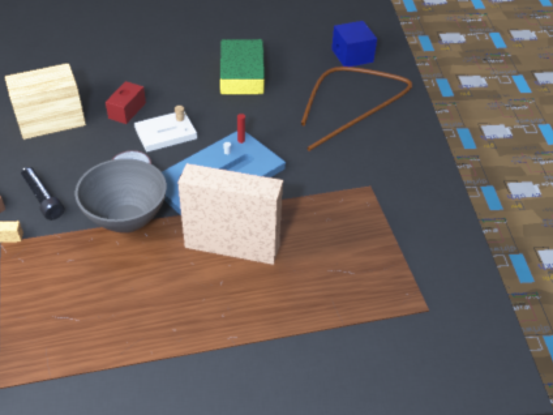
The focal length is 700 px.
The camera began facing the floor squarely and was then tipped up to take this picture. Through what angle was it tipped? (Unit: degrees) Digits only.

45

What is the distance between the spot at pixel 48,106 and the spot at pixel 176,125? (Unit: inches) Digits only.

7.9

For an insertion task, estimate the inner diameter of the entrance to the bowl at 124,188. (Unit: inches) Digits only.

4.6

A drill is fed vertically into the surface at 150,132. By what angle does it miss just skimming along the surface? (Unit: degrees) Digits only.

90

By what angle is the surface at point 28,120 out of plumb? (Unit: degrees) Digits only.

0

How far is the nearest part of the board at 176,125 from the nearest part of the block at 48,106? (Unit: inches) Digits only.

3.3

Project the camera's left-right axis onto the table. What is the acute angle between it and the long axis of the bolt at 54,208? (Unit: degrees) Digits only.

55

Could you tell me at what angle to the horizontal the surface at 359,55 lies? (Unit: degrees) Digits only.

90

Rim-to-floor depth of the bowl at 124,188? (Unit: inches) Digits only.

2.3

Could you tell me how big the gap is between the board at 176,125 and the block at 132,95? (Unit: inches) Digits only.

0.8

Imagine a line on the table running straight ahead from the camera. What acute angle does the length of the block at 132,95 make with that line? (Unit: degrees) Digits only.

22

